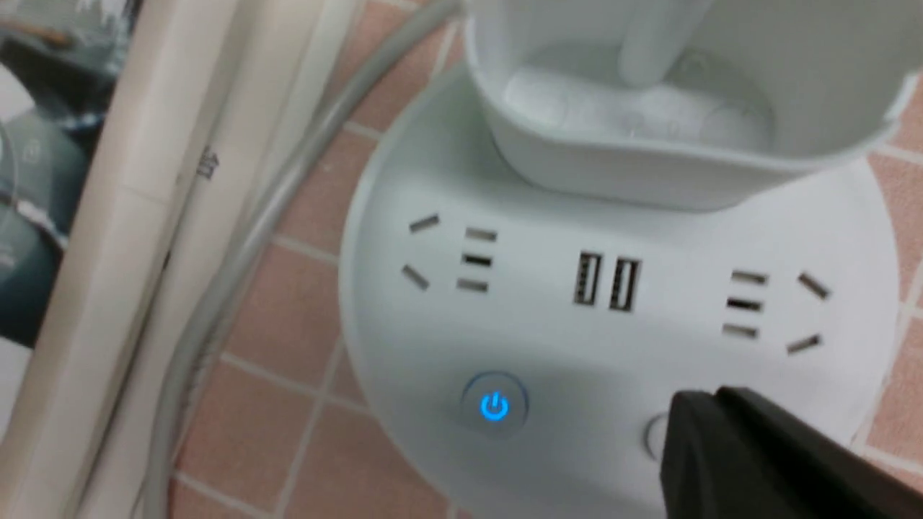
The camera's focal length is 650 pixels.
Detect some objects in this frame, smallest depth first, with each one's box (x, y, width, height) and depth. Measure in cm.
- white plastic container: [466, 0, 457, 210], 15.5 cm
- white round power strip: [340, 68, 558, 451], 15.7 cm
- gray cable: [143, 0, 316, 519], 18.7 cm

